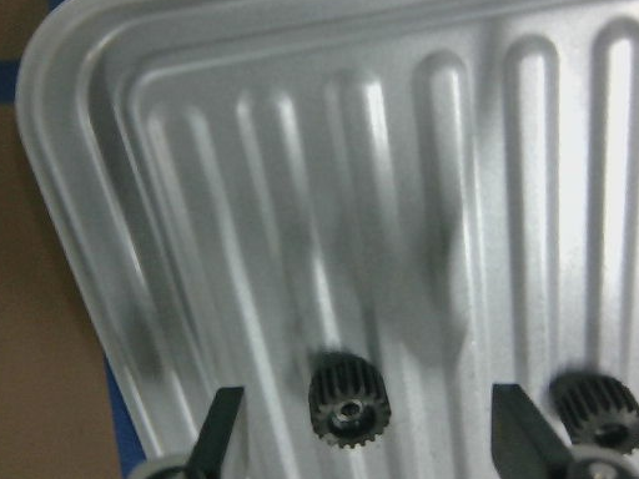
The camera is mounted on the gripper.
The span of the small dark bearing gear located at (348, 402) from edge to edge is 2.1 centimetres.
